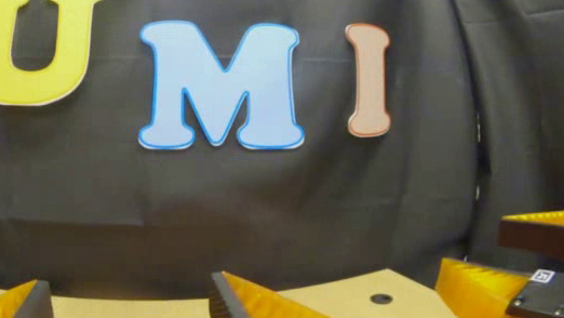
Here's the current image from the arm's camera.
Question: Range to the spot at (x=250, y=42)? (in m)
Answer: about 0.791 metres

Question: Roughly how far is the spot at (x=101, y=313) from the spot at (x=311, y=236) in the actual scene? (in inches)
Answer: about 20.2 inches

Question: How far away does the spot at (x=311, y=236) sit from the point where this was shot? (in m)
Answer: about 0.841 metres

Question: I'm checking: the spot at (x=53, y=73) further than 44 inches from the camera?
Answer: no

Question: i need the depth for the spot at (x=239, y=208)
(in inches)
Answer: about 30.2 inches

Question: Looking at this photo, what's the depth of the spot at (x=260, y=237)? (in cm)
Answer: about 78.9 centimetres

